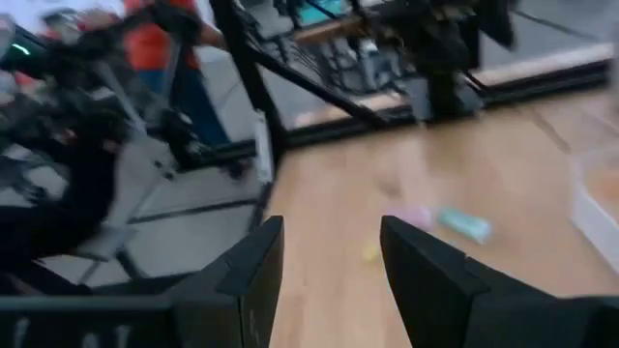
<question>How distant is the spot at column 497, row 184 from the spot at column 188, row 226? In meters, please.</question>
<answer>Approx. 1.850 metres.</answer>
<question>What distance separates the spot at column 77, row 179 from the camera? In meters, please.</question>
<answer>Approx. 0.667 metres.</answer>
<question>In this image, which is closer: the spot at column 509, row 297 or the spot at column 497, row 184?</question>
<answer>The spot at column 509, row 297.</answer>
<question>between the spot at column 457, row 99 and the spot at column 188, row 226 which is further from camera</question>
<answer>The spot at column 188, row 226.</answer>
